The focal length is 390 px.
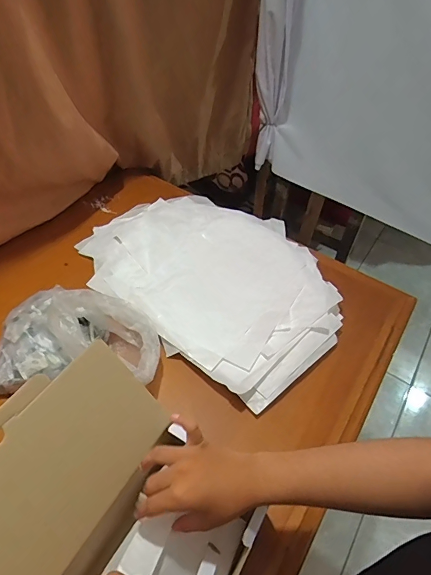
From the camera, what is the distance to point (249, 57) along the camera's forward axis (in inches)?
40.68

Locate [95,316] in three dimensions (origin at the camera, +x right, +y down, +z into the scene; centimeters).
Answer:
(-19.6, 4.8, 63.9)

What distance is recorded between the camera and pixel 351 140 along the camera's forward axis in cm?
123.6

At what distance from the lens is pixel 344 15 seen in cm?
101.4

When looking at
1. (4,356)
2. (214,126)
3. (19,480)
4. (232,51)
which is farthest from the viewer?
(214,126)

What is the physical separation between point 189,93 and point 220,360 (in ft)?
2.361

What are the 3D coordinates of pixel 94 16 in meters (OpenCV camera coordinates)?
(-0.225, -0.506, 0.728)

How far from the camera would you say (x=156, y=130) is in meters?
1.006

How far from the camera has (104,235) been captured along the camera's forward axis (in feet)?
2.740

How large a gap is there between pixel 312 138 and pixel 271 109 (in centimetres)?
35.2

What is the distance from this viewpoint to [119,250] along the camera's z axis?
2.609 feet

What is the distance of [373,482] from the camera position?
373mm

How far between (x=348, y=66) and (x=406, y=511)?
1.144m

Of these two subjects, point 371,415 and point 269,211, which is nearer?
point 371,415

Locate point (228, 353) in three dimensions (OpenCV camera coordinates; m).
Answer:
(0.021, 0.109, 0.648)

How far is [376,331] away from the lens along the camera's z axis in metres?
0.731

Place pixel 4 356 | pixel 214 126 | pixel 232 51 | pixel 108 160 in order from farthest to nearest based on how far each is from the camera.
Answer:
pixel 214 126 > pixel 232 51 > pixel 108 160 > pixel 4 356

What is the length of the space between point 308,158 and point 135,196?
0.727 m

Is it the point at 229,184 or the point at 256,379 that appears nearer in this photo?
the point at 256,379

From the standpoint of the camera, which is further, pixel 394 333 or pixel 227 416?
pixel 394 333

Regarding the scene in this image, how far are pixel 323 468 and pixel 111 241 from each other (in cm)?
60.8

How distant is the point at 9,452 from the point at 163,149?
0.876 metres

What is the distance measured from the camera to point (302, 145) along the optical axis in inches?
54.24
